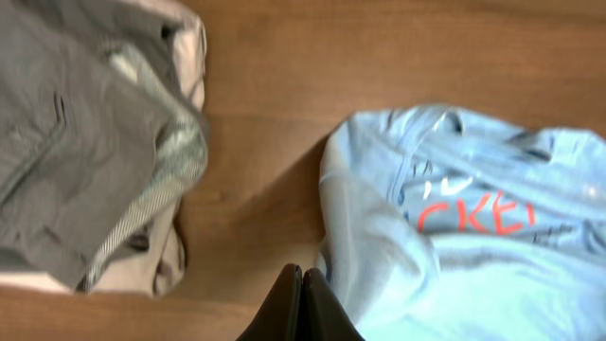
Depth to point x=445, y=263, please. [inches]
13 inches
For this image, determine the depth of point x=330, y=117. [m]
0.35 metres
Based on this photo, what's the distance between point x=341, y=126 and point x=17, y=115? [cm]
30 centimetres
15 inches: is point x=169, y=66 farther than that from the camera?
No
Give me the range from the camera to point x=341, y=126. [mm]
352 millimetres
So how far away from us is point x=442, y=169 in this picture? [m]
0.36 metres
